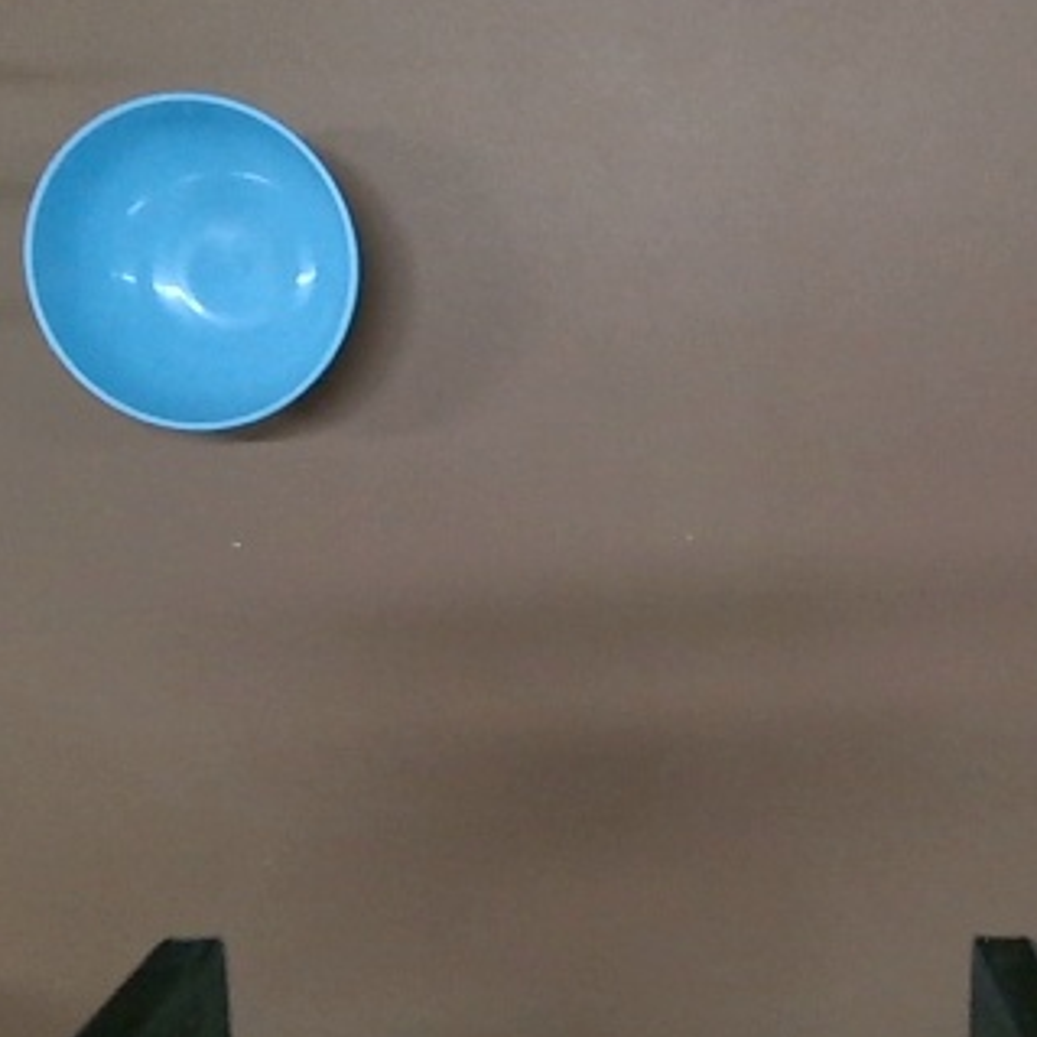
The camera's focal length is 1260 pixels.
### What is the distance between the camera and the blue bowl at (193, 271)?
The blue bowl at (193, 271) sits about 54.1 cm away.

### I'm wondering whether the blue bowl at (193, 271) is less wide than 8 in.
Yes.

